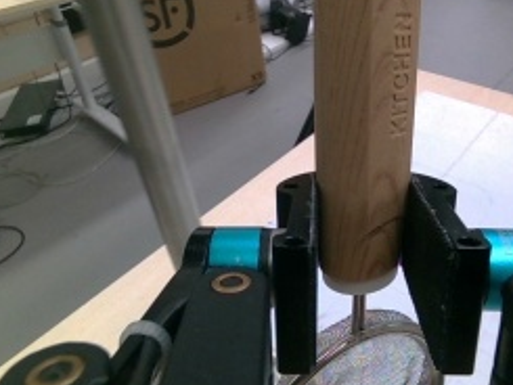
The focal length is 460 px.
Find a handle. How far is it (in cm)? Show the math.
Pixel: (365, 95)
Edges: (317, 116), (413, 116)
Apparent size = 413 − 317 = 96 px
Real size ≈ 1.9 cm
Depth = focal length × real size / apparent size = 460 × 1.9 / 96 = 9.1 cm
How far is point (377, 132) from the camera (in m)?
0.089
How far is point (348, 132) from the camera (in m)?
0.088
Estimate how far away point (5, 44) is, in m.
1.550
